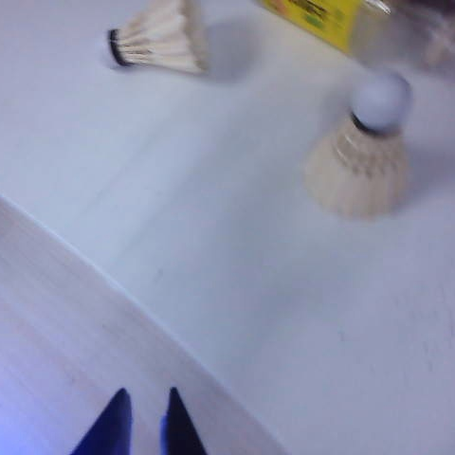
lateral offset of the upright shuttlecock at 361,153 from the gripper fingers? right by 9.7 cm
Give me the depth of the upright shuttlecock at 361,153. about 23.1 cm
